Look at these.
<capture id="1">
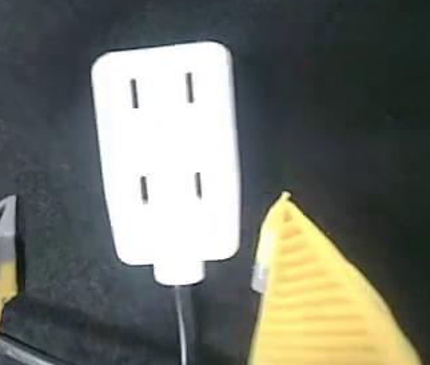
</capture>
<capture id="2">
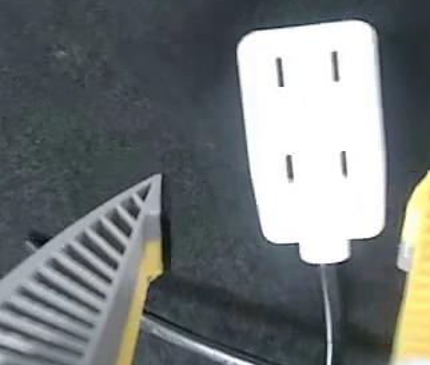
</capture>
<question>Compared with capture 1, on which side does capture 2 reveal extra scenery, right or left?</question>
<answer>left</answer>
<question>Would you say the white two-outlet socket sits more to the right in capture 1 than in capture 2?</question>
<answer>no</answer>
